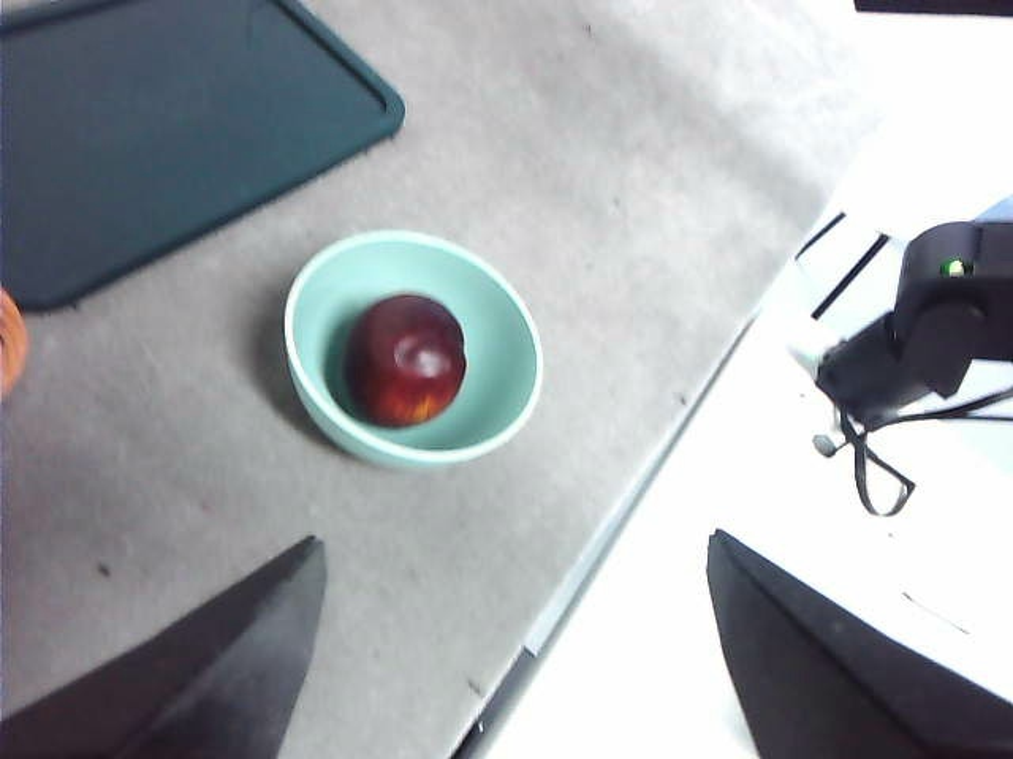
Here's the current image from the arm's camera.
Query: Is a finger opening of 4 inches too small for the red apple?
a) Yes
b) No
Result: b
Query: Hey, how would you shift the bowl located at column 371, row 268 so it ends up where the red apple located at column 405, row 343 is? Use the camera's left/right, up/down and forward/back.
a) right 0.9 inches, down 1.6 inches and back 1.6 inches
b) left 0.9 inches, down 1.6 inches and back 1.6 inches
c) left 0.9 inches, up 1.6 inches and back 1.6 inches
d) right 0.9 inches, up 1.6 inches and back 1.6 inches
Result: a
